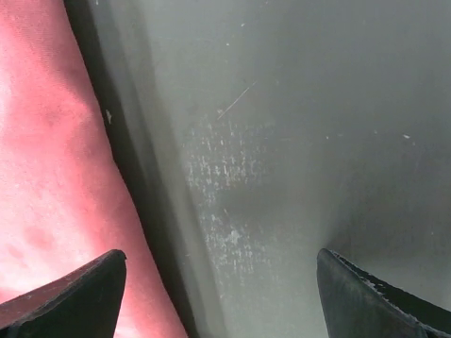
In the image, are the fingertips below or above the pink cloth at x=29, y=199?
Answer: Below
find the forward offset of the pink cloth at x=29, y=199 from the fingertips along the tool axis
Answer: Roughly 2.7 centimetres
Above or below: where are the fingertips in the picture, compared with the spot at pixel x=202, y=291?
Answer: Above
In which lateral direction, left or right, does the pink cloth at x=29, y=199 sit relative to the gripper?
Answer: Left
